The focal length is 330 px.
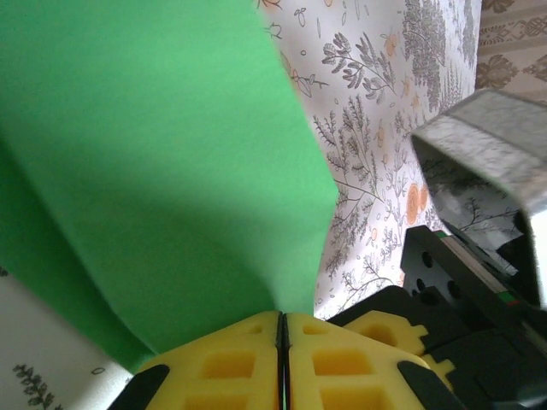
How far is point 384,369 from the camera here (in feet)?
0.203

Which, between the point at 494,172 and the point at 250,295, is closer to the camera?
the point at 494,172

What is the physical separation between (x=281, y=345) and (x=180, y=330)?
3.1 centimetres

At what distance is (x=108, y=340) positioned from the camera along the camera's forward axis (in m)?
0.084

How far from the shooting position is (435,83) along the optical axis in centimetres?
34.0

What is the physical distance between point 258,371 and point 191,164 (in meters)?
0.054

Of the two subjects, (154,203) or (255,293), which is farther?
(255,293)

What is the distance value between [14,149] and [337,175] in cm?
14.3

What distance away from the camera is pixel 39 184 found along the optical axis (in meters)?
0.067

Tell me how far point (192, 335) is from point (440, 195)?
0.082 m

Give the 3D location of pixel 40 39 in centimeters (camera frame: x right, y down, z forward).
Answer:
(-4.6, -3.2, 6.4)

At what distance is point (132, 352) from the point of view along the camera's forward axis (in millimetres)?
88

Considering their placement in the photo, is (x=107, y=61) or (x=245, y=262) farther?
(x=245, y=262)

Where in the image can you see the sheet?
[171,170]

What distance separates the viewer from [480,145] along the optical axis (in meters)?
0.073

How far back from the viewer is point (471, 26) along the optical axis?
1.608 ft

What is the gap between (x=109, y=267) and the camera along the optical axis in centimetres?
7.9

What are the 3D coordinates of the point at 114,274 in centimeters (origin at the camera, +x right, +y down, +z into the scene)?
(-3.9, 1.7, 8.0)
